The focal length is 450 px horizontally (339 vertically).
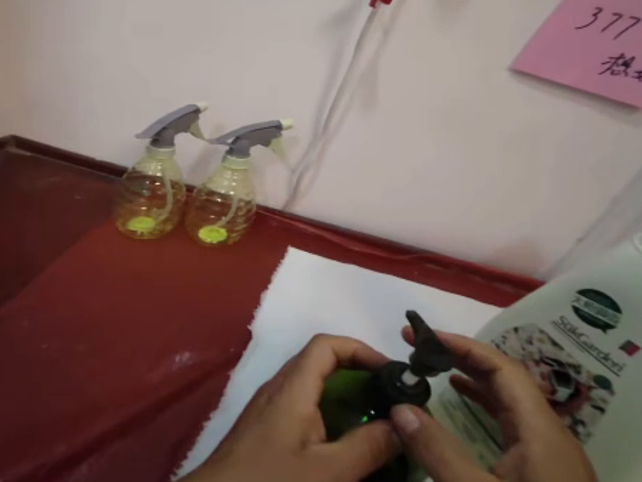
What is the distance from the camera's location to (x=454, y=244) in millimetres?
608

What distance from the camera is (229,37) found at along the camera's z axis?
42.7 centimetres

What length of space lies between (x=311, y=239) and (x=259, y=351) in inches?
7.71

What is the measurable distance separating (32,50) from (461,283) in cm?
64.8

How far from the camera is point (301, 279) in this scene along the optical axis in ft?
1.687

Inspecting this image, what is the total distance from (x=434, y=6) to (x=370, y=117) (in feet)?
0.530

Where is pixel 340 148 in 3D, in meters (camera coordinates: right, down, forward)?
(0.023, -0.140, 0.514)

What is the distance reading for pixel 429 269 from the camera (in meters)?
0.595

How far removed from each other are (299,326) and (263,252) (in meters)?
0.124

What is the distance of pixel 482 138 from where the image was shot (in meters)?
0.485

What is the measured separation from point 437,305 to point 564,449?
28.3 cm

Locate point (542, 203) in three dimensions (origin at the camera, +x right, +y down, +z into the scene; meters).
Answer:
(0.249, -0.061, 0.541)

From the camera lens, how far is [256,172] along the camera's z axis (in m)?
0.563

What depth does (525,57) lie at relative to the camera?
0.413m

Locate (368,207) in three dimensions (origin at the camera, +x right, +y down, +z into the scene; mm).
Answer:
(58, -56, 578)

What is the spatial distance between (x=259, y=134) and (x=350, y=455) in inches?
12.76

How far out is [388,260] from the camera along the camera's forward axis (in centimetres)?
58.2

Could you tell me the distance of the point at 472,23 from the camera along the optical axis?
0.394 m
